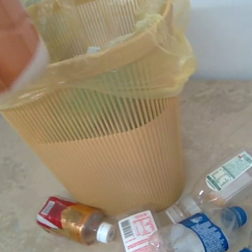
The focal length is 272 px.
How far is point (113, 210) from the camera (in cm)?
45.1
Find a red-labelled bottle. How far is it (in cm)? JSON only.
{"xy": [69, 219], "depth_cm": 42.3}
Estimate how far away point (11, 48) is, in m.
0.139
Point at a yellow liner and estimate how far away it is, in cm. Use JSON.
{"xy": [118, 45], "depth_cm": 23.3}
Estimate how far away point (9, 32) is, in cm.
13.7
